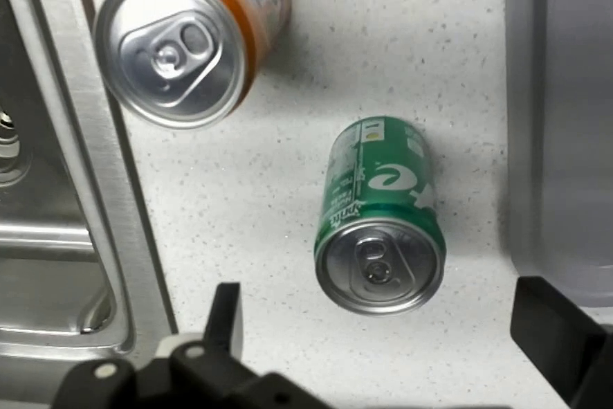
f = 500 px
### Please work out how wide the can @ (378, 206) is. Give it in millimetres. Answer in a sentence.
A grasp on the can @ (378, 206) requires a jaw opening of about 49mm.

